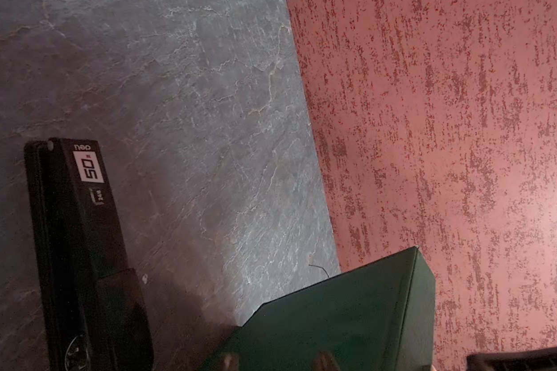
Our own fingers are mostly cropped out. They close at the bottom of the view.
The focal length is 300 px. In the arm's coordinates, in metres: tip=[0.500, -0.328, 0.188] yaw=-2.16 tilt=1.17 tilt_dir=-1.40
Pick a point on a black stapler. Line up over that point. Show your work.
Black stapler: pixel (97, 327)
Going straight down, the gripper lands at: (26, 320)
Offset right in the picture: about 0.017 m
Offset up in the picture: about -0.002 m
Picture right, in the arm's axes = (cos(yaw), sin(yaw)) = (cos(-2.16), sin(-2.16)) = (-0.556, -0.831)
Picture up, in the arm's axes = (-sin(yaw), cos(yaw)) = (0.831, -0.556)
Move = offset right * picture right + offset up * picture up = 0.017 * (-0.556, -0.831) + (-0.002) * (0.831, -0.556) = (-0.011, -0.013) m
Goal = tip + move = (0.500, -0.328) + (-0.011, -0.013) = (0.489, -0.341) m
Distance to move = sqrt((-0.011)^2 + (-0.013)^2) = 0.017 m
Lined up before the move (within 0.02 m)? 0.017 < 0.02, so yes
